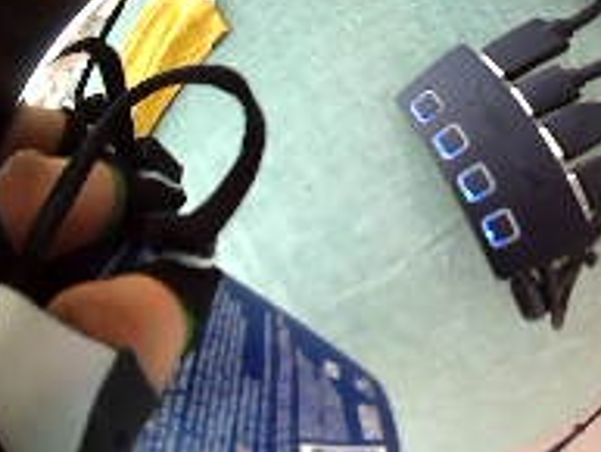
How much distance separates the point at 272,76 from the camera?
0.14 metres

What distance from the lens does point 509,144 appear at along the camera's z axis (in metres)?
0.06

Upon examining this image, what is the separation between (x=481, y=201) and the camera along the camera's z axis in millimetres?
73

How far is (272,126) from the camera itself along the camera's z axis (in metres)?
0.14

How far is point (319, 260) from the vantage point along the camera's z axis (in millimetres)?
143

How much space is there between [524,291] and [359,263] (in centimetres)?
8.2

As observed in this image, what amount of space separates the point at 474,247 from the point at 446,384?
89 mm

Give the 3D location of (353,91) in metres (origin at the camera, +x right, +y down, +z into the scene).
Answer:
(0.022, -0.068, 0.117)

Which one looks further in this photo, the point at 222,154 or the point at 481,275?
the point at 222,154

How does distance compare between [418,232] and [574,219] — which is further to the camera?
[418,232]

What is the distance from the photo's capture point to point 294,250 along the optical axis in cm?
15.0

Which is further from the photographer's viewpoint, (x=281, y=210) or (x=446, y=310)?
(x=281, y=210)

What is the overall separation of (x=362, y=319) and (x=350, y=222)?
0.06 m

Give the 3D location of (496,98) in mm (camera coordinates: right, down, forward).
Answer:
(60, -48, 63)

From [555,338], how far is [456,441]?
110mm

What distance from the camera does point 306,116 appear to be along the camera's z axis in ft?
0.44

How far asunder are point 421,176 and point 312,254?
0.07 m

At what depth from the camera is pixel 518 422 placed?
8.9 cm

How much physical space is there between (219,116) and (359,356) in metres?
0.18

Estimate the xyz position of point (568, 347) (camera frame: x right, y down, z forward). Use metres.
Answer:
(0.150, 0.062, 0.075)

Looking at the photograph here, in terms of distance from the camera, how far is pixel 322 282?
14.4 centimetres
